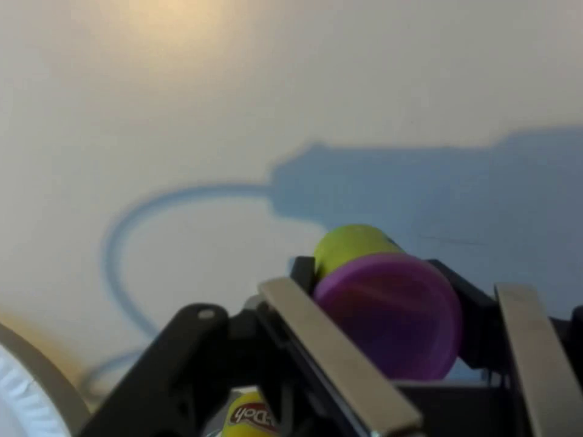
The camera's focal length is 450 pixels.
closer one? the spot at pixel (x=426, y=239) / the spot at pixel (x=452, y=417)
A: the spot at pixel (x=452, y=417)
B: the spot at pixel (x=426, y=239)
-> A
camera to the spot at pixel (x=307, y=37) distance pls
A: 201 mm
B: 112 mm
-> A
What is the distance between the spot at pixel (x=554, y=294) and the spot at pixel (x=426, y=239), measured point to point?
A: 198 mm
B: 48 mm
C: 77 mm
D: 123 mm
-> C
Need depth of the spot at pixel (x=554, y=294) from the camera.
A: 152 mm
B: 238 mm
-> B
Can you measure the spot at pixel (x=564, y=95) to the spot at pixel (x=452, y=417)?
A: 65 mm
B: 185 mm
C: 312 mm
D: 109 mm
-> B
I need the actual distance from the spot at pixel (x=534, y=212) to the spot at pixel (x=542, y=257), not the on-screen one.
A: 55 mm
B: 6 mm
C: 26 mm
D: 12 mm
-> C
